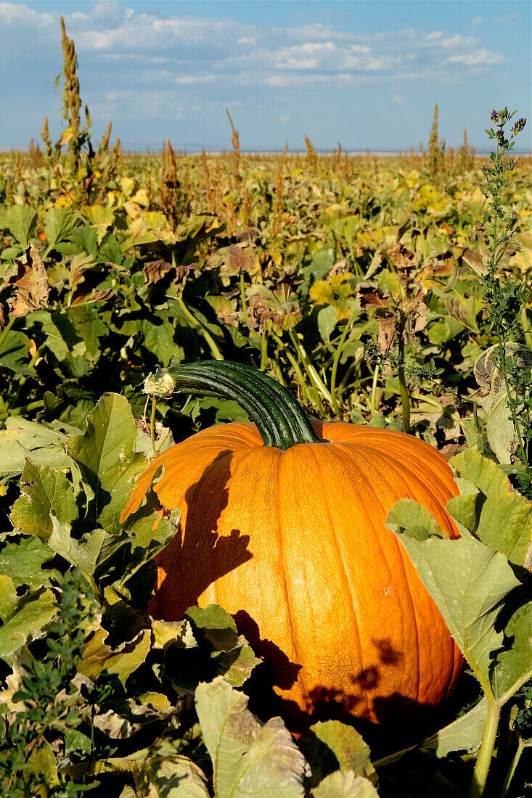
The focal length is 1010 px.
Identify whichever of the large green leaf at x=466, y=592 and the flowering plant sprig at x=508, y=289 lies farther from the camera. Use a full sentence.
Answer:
Comparing the flowering plant sprig at x=508, y=289 and the large green leaf at x=466, y=592, the more distant object is the flowering plant sprig.
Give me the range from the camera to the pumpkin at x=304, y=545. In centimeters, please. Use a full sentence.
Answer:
In camera coordinates, the pumpkin at x=304, y=545 has a depth of 99.7 centimeters.
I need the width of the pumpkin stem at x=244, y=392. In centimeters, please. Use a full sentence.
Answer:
The width across the pumpkin stem at x=244, y=392 works out to 4.3 centimeters.
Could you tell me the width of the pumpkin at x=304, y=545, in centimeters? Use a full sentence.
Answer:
Edge to edge, the pumpkin at x=304, y=545 spans 31.8 centimeters.
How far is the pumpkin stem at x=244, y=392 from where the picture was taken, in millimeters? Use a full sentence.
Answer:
The pumpkin stem at x=244, y=392 is at a depth of 1156 millimeters.
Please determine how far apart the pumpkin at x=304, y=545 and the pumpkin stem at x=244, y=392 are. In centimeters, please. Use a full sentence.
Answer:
The Euclidean distance from the pumpkin at x=304, y=545 to the pumpkin stem at x=244, y=392 measures 22.9 centimeters.
